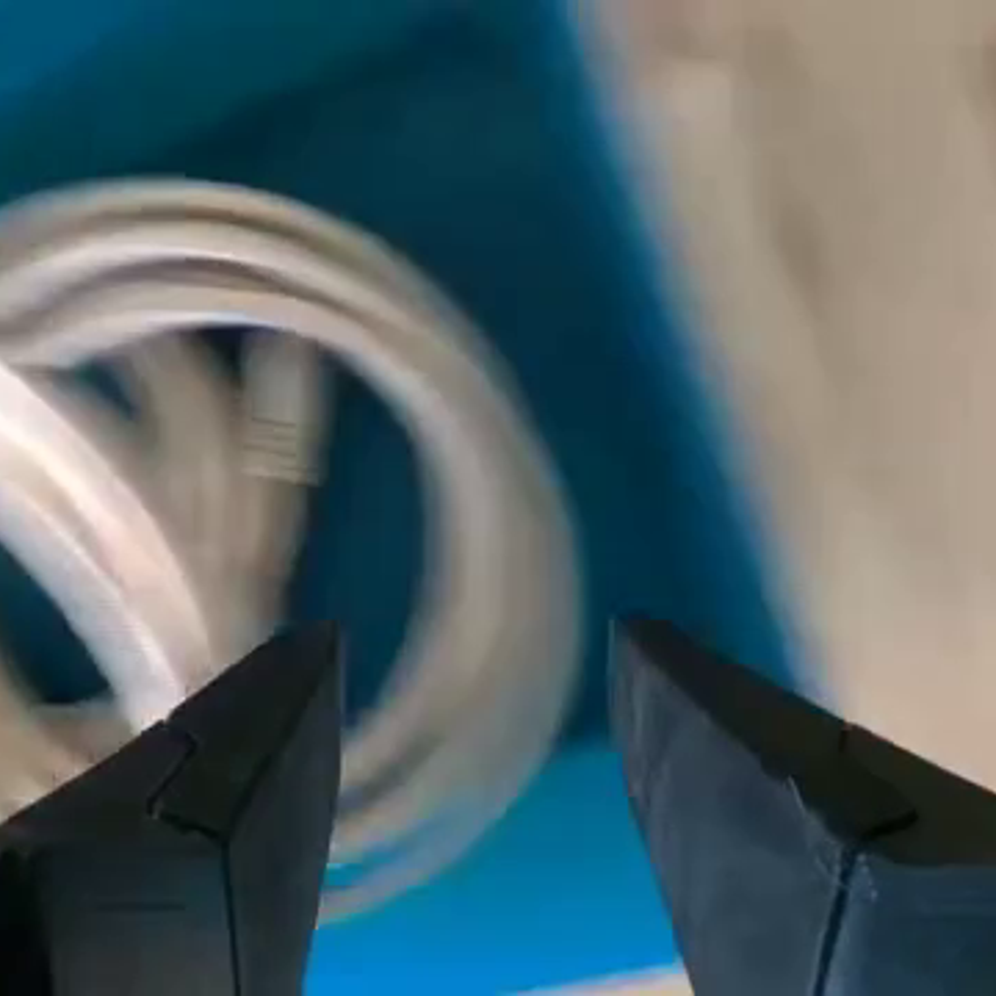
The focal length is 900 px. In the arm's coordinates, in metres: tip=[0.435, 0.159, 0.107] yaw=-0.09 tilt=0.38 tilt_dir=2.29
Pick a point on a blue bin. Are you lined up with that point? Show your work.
Blue bin: at (410, 112)
Spot straight below the gripper: (559, 579)
Offset right in the image: about -0.034 m
Offset up in the image: about 0.093 m
Image right, in the arm's axes = (cos(yaw), sin(yaw)) = (cos(-0.09), sin(-0.09)) = (0.996, -0.090)
Image up, in the arm's axes = (-sin(yaw), cos(yaw)) = (0.090, 0.996)
Move = offset right * image right + offset up * image up = -0.034 * (0.996, -0.090) + 0.093 * (0.090, 0.996) = (-0.025, 0.096) m
Goal = tip + move = (0.435, 0.159) + (-0.025, 0.096) = (0.410, 0.255) m
Distance to move = sqrt((-0.025)^2 + 0.096^2) = 0.099 m
Lined up (within 0.02 m)? 0.099 >= 0.02, so no
